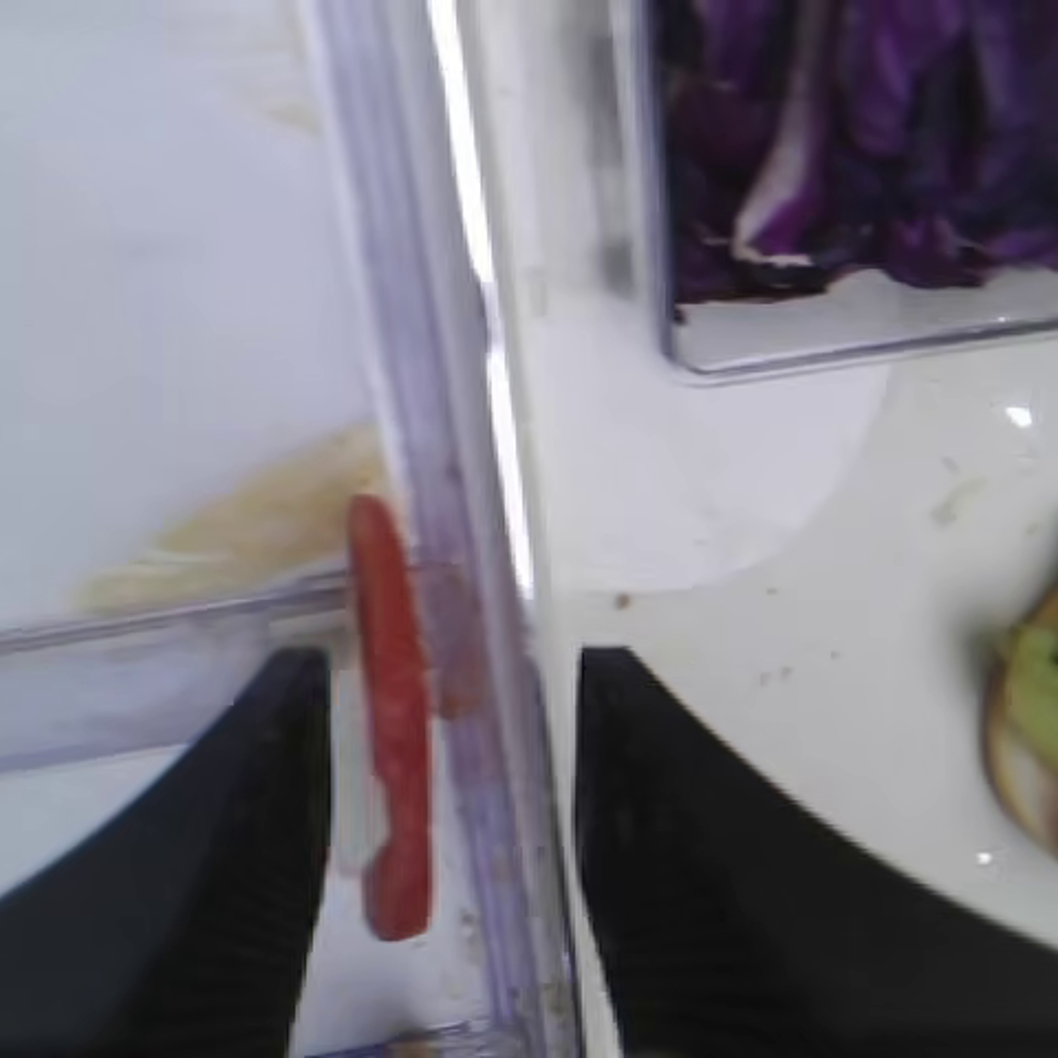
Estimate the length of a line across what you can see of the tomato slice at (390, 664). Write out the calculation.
True size: about 9.1 cm
Edge pixels: (383, 504), (402, 938)
Size in the image = sqrt((402 - 383)^2 + (938 - 504)^2) = 434 px
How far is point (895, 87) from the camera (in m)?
0.189
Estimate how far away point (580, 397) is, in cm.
23.7
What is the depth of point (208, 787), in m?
0.086
